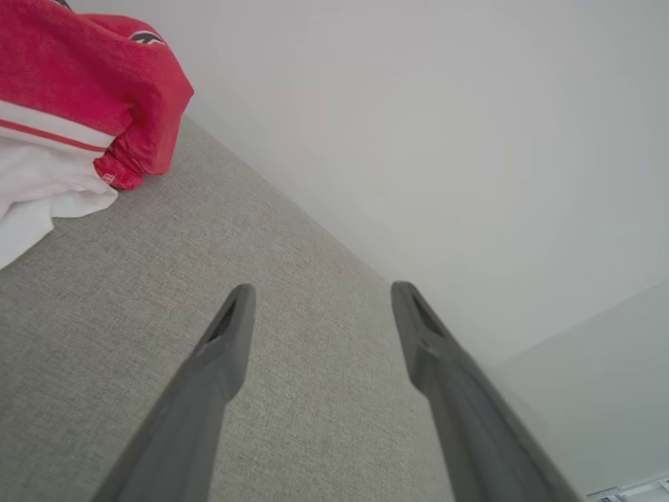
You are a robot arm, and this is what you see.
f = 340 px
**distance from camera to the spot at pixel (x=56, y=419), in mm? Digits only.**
147

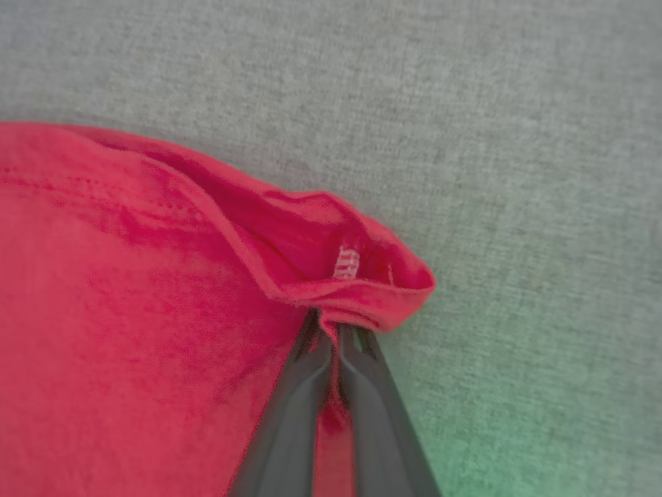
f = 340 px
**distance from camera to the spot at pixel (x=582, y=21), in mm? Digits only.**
95

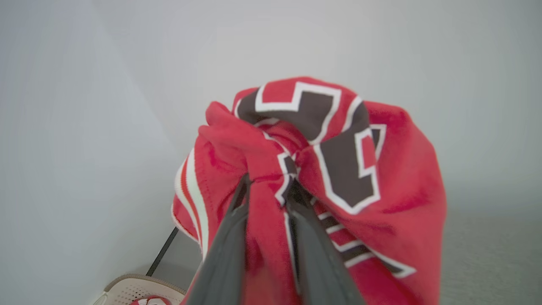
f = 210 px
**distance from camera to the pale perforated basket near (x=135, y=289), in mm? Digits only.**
525

